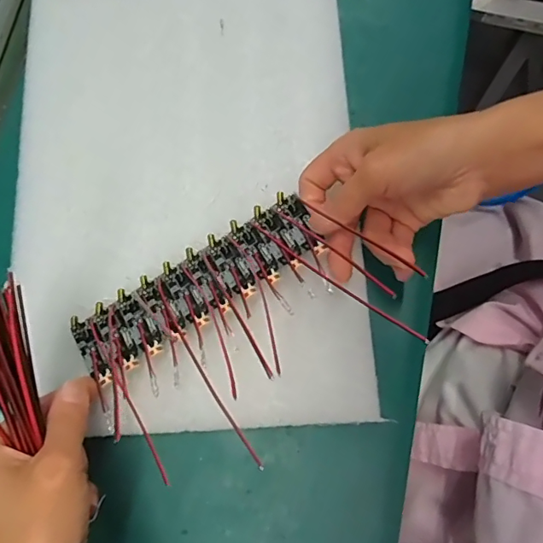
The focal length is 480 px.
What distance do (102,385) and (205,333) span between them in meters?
0.065

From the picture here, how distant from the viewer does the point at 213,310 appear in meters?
0.277

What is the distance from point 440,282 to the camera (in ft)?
1.676

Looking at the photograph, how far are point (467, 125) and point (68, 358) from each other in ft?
0.815

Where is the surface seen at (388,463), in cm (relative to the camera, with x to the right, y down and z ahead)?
(6.7, 11.0, 27.5)

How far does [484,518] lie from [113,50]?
0.364 m

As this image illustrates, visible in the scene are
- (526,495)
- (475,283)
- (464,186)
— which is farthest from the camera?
(475,283)

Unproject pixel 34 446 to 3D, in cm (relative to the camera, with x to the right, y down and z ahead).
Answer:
(-11.0, 8.1, 22.4)

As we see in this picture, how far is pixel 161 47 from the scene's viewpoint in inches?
13.38

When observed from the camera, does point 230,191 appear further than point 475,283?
No

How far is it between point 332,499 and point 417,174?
0.607ft

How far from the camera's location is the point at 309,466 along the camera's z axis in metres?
0.277

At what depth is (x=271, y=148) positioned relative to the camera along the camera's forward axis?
1.041ft

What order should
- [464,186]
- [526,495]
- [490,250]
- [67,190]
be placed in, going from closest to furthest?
1. [526,495]
2. [464,186]
3. [67,190]
4. [490,250]

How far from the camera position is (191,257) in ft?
0.949

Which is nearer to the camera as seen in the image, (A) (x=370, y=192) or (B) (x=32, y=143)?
(A) (x=370, y=192)

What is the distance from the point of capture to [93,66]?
1.092ft

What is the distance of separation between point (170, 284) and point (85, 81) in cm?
15.9

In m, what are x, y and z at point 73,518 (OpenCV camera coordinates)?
(-0.084, 0.105, 0.205)

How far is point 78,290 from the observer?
292 millimetres

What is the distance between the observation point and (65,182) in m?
0.310

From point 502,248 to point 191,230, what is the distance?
1.098 feet

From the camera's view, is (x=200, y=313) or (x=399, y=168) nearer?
(x=399, y=168)
